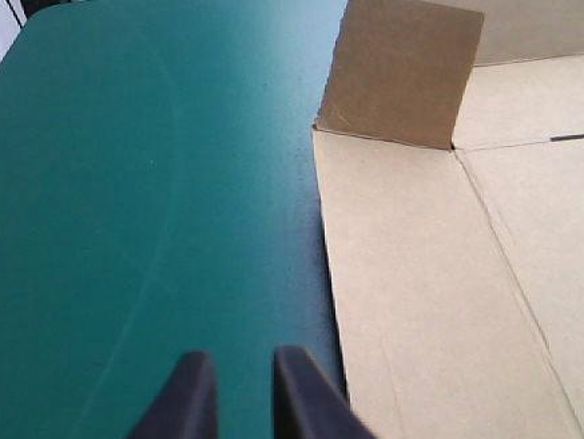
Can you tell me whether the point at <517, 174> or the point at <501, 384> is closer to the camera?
The point at <501, 384>, by the look of it.
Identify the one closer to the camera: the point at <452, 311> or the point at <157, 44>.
the point at <452, 311>
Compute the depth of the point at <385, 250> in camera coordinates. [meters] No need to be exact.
Around 0.38 metres.
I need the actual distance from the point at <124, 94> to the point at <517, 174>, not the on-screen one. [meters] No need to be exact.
Around 0.32 metres.
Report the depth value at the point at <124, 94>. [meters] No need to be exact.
It's about 0.56 metres away.
